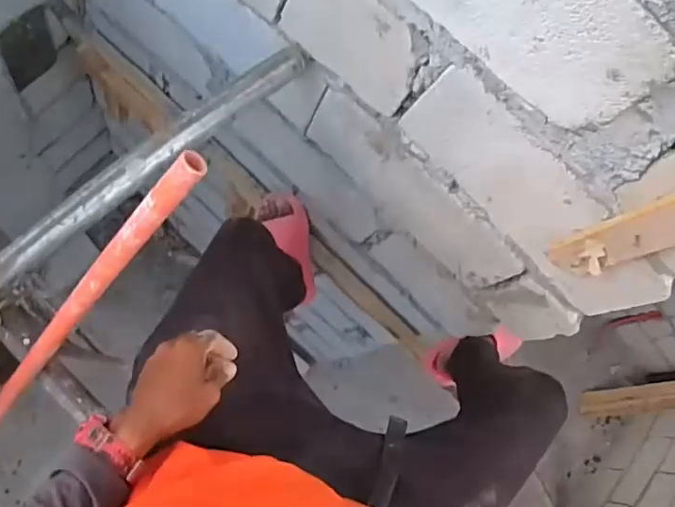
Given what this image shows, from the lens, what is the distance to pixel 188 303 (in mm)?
750

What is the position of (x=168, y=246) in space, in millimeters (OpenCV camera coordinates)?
(-731, -30, 2435)

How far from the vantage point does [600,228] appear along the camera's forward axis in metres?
0.637

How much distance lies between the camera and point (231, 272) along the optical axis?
0.778 meters

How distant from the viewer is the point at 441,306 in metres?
1.179

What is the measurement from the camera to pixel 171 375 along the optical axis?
51.8cm

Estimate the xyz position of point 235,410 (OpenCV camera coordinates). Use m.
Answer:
(-0.120, 0.186, 0.664)

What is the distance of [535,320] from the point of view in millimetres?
930

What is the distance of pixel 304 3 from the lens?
2.375 ft

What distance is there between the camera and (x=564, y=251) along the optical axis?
70.1 centimetres

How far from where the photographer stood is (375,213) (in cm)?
103.0
